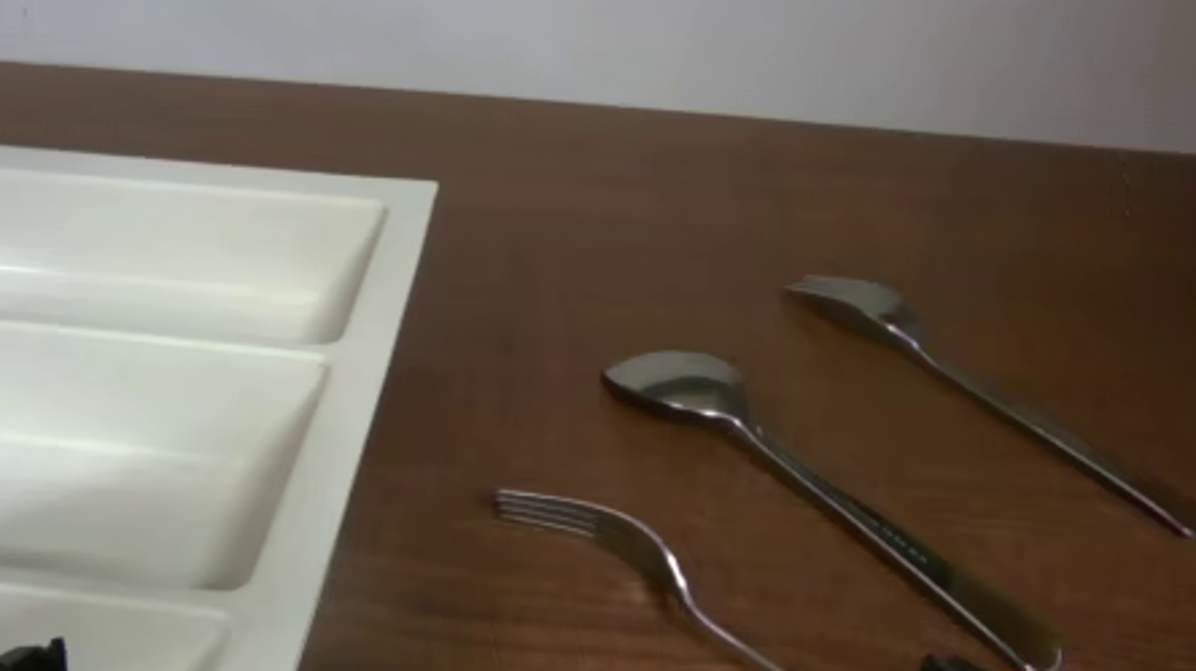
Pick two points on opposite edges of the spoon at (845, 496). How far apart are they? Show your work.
True size: about 17.8 cm
Edges: (638, 356), (1057, 641)
Size in the image = sqrt((1057 - 638)^2 + (641 - 356)^2) = 507 px
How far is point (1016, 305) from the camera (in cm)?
42.3
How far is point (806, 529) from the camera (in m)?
0.311
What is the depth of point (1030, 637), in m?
0.278
